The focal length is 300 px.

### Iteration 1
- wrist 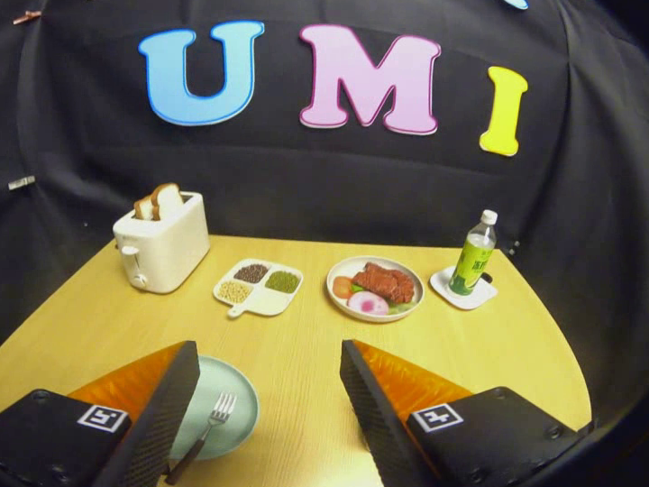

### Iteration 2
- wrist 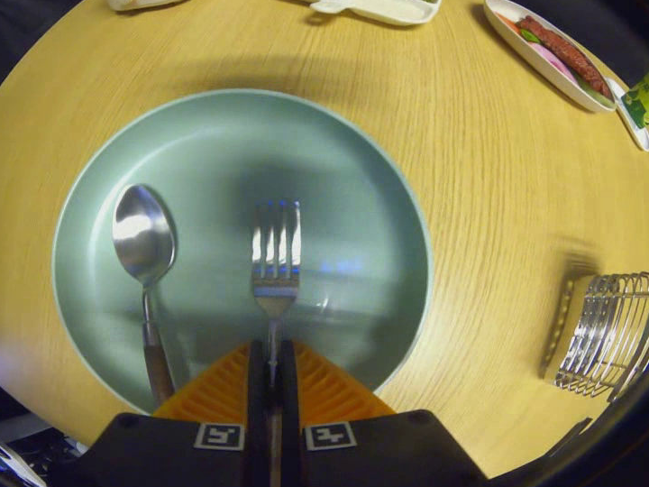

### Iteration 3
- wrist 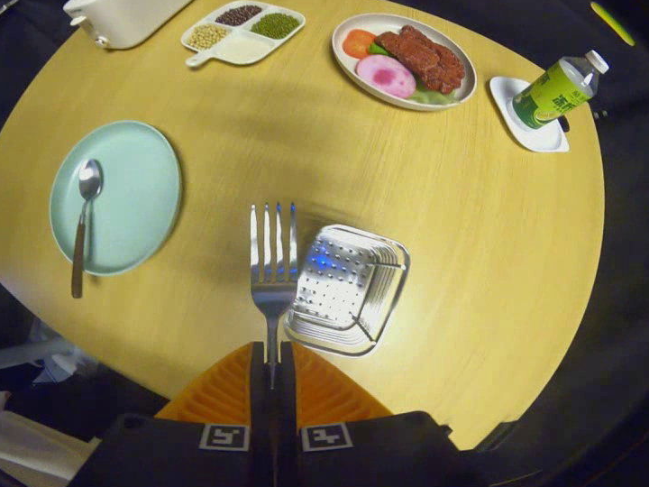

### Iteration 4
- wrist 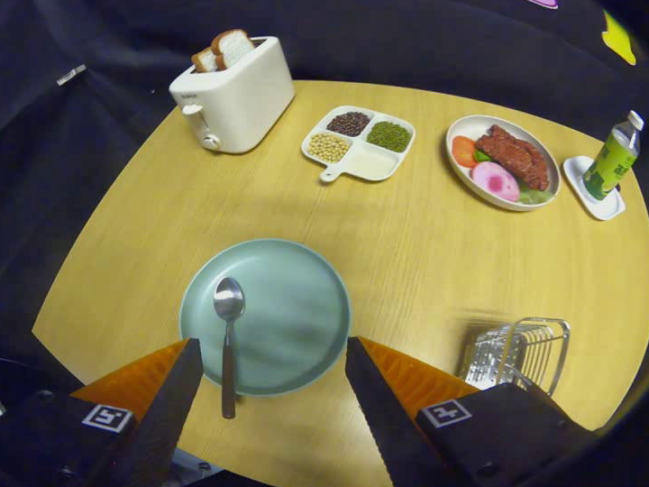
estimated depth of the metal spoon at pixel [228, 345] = 29.6 cm
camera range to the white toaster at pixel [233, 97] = 37.6 cm
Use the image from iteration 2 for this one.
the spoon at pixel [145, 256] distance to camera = 14.0 cm
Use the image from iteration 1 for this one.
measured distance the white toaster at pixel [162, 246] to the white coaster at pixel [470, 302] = 64.8 cm
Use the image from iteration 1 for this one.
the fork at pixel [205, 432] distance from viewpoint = 28.1 cm
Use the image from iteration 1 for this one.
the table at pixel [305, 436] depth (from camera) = 30.4 cm
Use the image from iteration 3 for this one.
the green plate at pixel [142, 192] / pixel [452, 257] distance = 36.4 cm
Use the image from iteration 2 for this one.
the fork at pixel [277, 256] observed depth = 14.5 cm
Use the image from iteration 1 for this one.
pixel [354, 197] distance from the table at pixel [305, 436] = 65.6 cm
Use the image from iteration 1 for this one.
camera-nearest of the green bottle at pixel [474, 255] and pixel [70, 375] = Pixel [70, 375]
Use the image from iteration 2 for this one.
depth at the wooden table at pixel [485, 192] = 16.9 cm
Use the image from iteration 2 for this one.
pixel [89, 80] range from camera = 16.6 cm
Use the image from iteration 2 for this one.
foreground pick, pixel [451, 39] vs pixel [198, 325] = Pixel [198, 325]
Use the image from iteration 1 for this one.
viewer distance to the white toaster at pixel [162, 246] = 50.2 cm
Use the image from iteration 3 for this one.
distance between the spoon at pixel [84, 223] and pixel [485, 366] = 54.2 cm
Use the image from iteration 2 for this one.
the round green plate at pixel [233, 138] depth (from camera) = 15.5 cm
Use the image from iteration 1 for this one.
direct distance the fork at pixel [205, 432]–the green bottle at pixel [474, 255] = 57.1 cm
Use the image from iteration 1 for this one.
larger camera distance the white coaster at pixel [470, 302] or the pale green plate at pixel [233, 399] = The white coaster
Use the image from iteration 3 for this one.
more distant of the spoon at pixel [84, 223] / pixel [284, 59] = Pixel [284, 59]
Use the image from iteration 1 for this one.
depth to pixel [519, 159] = 74.8 cm
